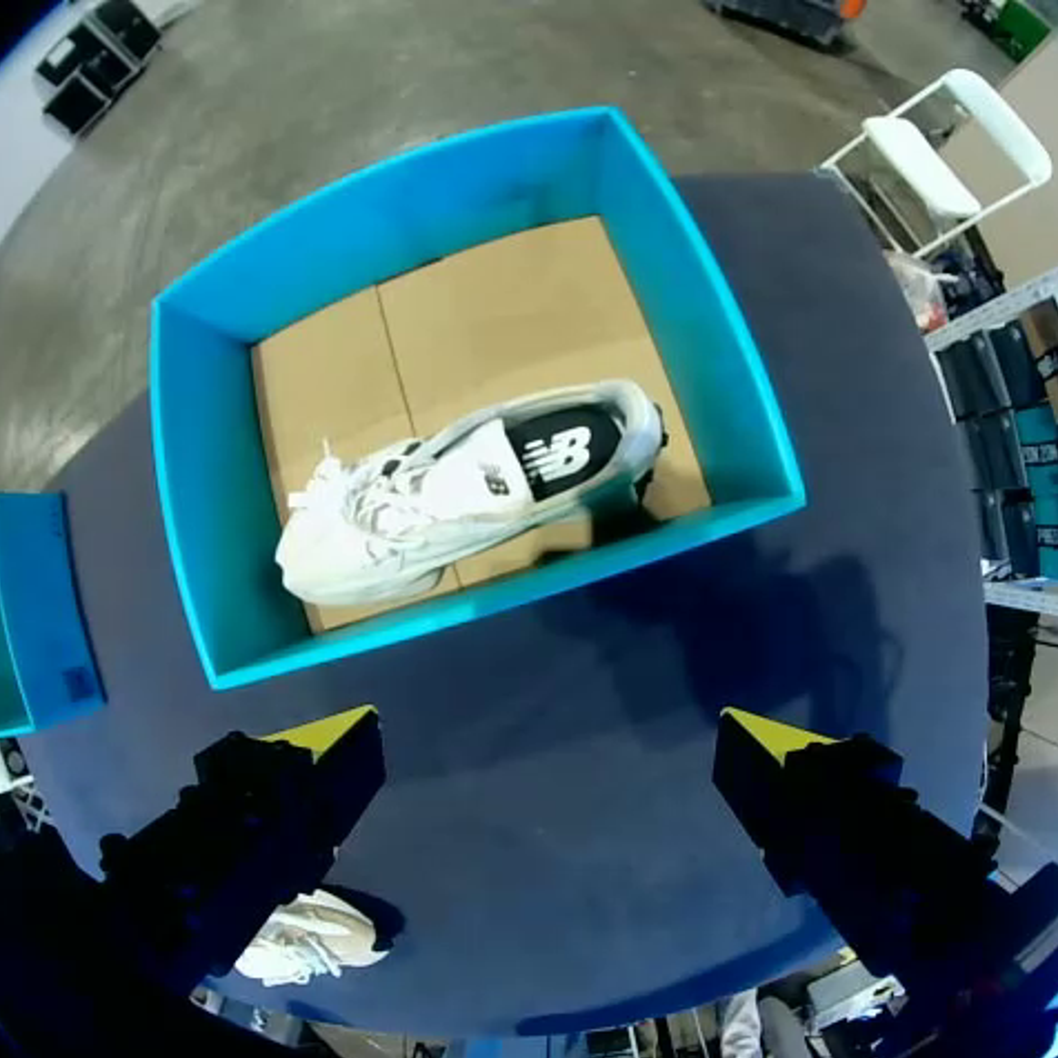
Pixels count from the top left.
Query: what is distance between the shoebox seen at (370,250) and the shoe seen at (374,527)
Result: ~23.5 centimeters
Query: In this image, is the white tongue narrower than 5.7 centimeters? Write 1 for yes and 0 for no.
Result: 1
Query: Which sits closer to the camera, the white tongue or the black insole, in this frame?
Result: The white tongue
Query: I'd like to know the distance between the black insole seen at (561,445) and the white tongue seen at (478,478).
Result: ~7.6 centimeters
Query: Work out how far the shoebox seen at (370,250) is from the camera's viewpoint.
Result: ~30.6 centimeters
